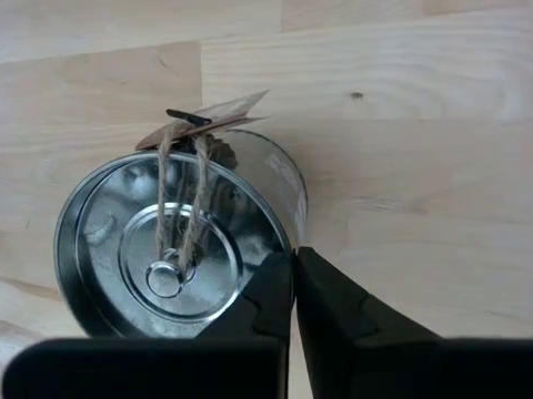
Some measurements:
I'd like the distance from the camera to the point at (443, 270).
=> about 180 mm
For this photo, is the point at (251, 98) or the point at (157, 225) closer to the camera?
=> the point at (157, 225)
What's the as-the-crow-flies distance from the point at (106, 77) to the point at (443, 270)?
=> about 239 mm
Give me the range from the camera to the point at (97, 292).
=> about 119 mm
